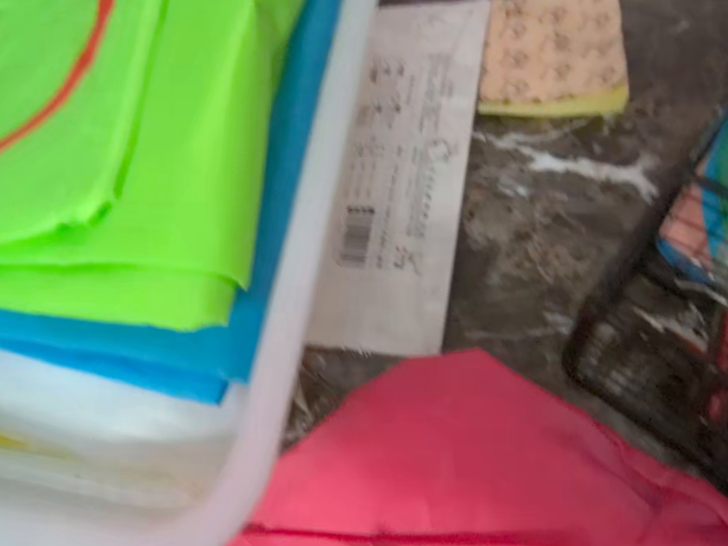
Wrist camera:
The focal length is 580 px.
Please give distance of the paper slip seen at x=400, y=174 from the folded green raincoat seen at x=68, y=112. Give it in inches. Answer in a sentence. My estimate is 6.5 inches.
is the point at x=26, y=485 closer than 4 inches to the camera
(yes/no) No
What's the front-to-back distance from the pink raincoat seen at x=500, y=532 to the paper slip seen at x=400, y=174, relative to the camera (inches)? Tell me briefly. Roughly 3.8 inches farther from the camera.
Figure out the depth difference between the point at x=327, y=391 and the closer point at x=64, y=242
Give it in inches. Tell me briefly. About 3.3 inches further away.
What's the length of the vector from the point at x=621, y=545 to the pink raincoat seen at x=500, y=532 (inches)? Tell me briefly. Estimated: 1.7 inches.
